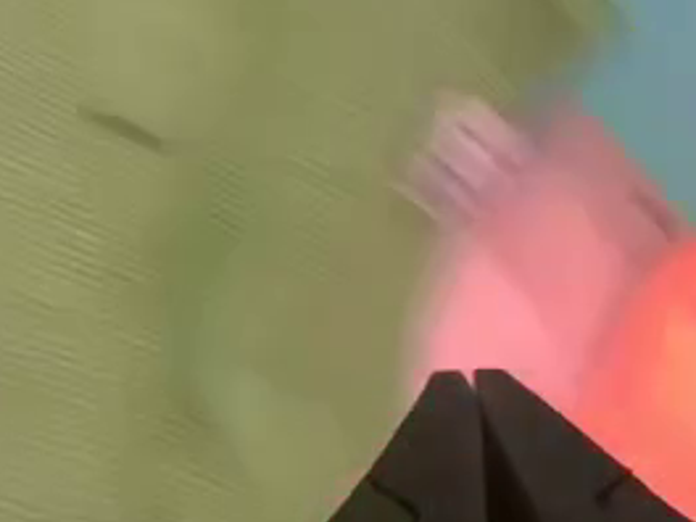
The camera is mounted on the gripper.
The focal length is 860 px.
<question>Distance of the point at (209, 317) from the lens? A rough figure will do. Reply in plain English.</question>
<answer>Roughly 7 in.</answer>
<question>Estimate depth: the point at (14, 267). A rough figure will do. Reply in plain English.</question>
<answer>Approximately 7 in.</answer>
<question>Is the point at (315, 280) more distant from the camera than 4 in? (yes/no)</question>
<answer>Yes</answer>
